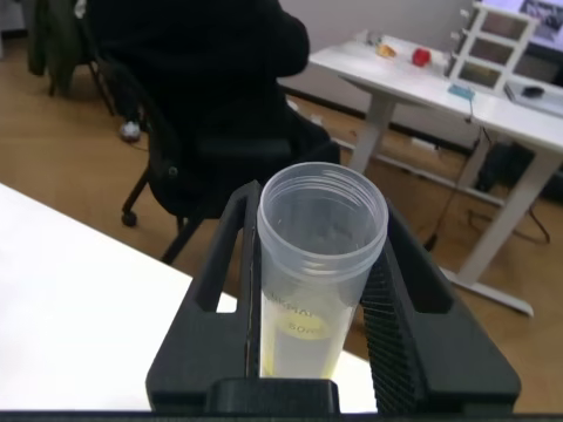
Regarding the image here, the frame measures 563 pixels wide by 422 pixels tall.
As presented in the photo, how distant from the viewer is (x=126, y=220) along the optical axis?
1.51 metres

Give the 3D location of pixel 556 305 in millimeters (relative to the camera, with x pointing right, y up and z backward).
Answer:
(1211, -416, -1667)

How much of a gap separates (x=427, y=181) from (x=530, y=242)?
0.66m

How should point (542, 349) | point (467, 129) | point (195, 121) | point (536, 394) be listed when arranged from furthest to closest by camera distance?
point (467, 129)
point (542, 349)
point (536, 394)
point (195, 121)

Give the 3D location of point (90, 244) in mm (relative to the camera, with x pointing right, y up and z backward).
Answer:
(-221, -39, -438)

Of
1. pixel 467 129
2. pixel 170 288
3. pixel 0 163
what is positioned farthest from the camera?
pixel 467 129

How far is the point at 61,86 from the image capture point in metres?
2.16

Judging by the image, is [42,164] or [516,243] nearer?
[42,164]

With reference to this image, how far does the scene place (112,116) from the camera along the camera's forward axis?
223.2cm

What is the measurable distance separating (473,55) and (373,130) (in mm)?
507

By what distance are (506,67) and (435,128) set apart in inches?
60.57

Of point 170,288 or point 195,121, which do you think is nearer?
point 170,288

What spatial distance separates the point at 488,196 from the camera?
2.37 meters

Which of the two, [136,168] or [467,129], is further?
[467,129]

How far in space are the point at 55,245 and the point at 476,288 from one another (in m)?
1.61

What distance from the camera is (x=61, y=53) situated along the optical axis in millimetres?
2041

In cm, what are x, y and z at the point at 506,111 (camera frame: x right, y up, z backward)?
(78.7, 34.7, -133.7)

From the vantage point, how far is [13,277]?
381 mm

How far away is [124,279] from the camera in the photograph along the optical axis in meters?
0.41

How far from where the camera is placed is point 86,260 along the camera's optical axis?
417 millimetres

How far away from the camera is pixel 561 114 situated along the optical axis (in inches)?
57.25

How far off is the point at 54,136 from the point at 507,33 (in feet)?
6.88

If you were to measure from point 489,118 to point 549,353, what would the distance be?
3.030 ft
